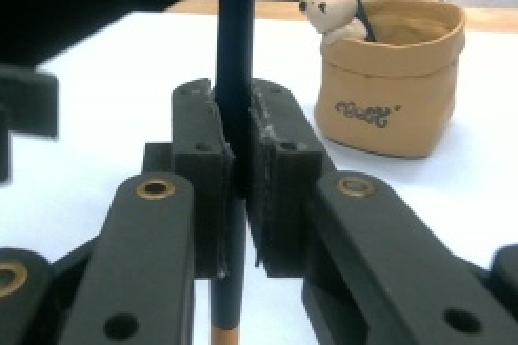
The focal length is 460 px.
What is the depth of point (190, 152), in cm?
7.9
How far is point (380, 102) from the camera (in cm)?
25.9
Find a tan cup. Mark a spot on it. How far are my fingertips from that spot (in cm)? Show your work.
Where the fingertips would meet: pixel (231, 158), depth ≈ 11.2 cm
Tan cup: pixel (386, 104), depth ≈ 25.8 cm
Forward = object depth - fingertip depth = 25.8 - 11.2 = 14.6 cm
Right of the fingertips ≈ 9.9 cm
Down from the fingertips ≈ -2.2 cm
Total distance = √(forward² + right² + down²) = √(14.6² + 9.9² + (-2.2)²) = 17.8 cm
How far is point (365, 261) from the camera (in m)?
0.06
